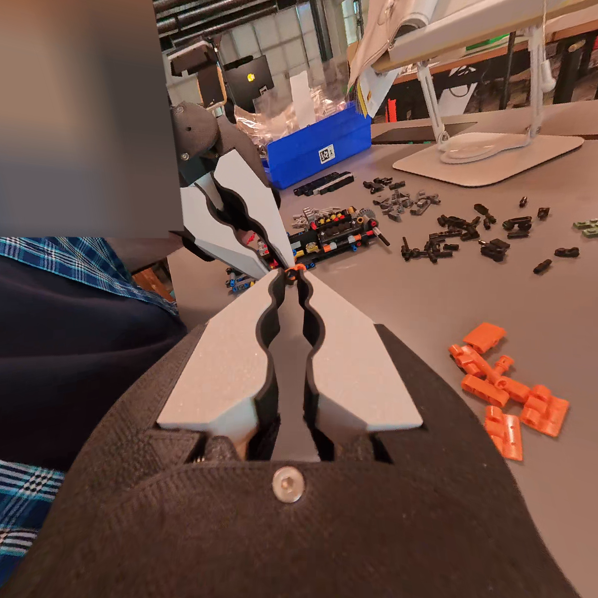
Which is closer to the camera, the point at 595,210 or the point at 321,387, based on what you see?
the point at 321,387

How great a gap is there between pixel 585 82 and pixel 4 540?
4541 millimetres

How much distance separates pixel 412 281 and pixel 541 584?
0.797 ft

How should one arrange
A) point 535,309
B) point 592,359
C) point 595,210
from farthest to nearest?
1. point 595,210
2. point 535,309
3. point 592,359

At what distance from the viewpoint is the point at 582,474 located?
0.426 feet

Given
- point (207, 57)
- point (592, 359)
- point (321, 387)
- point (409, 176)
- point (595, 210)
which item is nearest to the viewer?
point (321, 387)

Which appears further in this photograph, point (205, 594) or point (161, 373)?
point (161, 373)

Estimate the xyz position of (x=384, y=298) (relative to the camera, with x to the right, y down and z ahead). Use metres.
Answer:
(0.080, 0.000, 0.259)

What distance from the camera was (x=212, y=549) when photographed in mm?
41

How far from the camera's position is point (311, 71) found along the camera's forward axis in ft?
1.80

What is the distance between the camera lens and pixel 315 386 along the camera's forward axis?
2.88 inches

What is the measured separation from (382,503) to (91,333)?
225 millimetres

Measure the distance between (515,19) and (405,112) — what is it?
98.53 inches

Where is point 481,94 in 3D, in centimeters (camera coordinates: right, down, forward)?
(188.5, -211.6, 284.6)

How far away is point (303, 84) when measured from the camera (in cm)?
55.8

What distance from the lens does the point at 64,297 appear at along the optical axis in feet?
0.62

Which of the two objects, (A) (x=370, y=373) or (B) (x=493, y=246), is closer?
(A) (x=370, y=373)

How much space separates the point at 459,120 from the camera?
0.63m

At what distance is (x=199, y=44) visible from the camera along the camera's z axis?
1.65 metres

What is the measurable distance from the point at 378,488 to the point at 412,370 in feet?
0.12

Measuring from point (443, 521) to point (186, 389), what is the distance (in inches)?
2.39

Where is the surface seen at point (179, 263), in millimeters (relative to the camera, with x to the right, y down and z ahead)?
(-223, -66, 495)

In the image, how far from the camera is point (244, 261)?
17.2 centimetres
